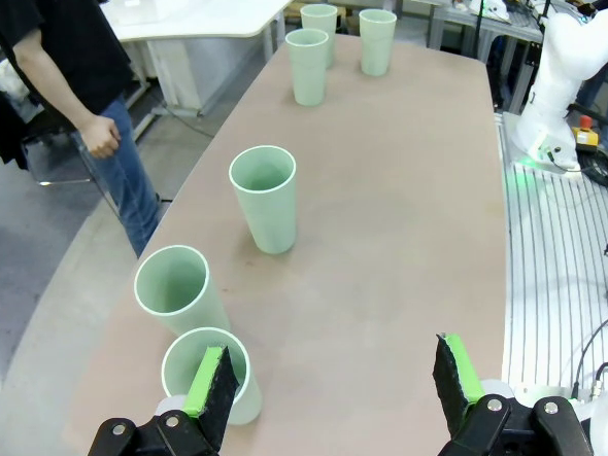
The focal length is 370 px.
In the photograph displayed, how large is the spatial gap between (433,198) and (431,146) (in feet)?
0.47

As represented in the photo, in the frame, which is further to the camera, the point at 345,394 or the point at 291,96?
the point at 291,96

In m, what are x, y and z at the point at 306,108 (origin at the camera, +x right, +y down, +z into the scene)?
(0.006, -0.272, 0.823)

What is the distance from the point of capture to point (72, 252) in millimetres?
1720

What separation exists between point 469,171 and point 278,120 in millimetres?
418

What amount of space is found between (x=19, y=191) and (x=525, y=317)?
110.60 inches

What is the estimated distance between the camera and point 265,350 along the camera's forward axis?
499 mm

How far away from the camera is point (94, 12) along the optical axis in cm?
72.5

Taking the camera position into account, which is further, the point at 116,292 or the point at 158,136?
the point at 158,136

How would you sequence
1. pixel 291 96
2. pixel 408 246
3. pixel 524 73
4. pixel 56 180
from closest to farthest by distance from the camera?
pixel 408 246 → pixel 291 96 → pixel 524 73 → pixel 56 180

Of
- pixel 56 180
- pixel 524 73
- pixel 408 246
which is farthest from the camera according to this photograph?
pixel 56 180

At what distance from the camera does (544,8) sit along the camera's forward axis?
1.60 m

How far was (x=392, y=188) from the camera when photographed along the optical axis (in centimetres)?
66.9

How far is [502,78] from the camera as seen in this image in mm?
2156

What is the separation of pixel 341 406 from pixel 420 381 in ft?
0.37

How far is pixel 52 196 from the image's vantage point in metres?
1.99

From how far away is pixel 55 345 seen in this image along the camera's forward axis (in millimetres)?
1399

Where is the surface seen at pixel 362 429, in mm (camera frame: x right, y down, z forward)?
(75, 258, 428)

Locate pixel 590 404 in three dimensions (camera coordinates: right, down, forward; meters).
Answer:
(0.408, 0.246, 0.374)

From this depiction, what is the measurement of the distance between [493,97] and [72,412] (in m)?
2.68

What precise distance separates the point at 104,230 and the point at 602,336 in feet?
6.88

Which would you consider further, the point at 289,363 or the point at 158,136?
the point at 158,136

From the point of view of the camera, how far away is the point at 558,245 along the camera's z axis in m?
0.75
